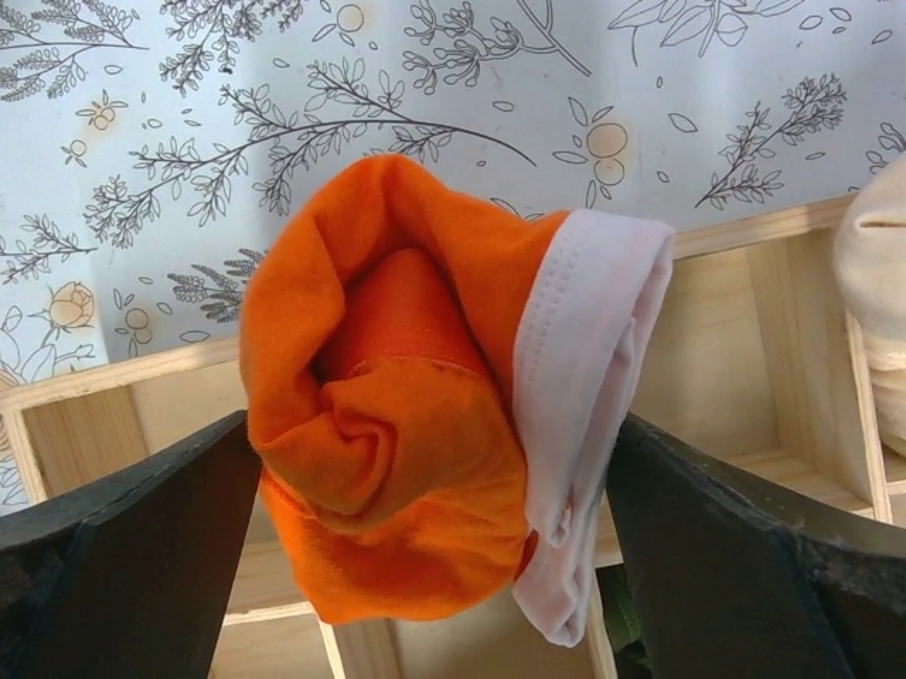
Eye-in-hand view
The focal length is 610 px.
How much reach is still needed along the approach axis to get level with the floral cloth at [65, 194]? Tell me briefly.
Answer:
Close to 4.0 inches.
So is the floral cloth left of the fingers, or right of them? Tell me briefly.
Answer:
Easy: left.
